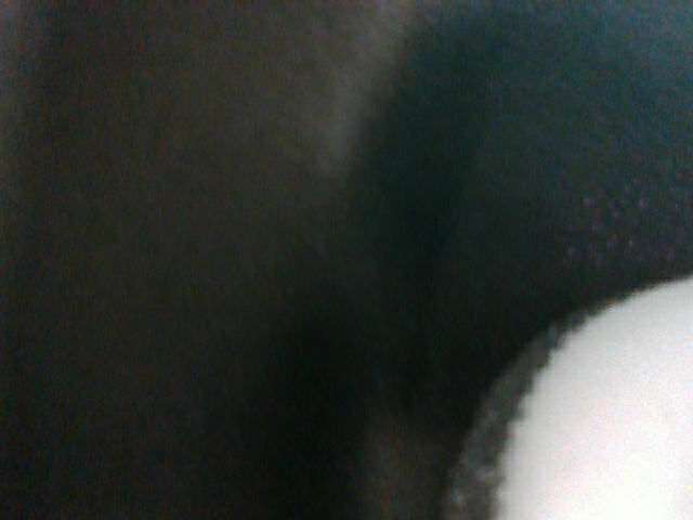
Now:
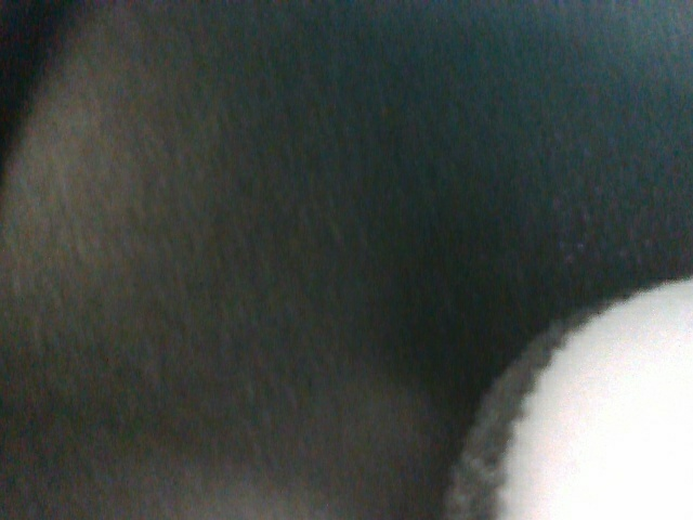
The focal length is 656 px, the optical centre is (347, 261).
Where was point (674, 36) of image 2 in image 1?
out of view
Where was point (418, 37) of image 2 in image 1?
out of view
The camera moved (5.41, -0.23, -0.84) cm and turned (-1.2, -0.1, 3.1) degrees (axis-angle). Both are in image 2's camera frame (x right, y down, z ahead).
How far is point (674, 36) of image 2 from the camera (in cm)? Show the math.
Match in image 1: out of view, so can't triangulate
Depth by eye ~ 7.7 cm
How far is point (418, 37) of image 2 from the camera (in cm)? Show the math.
Match in image 1: out of view, so can't triangulate
Depth by eye ~ 7.7 cm
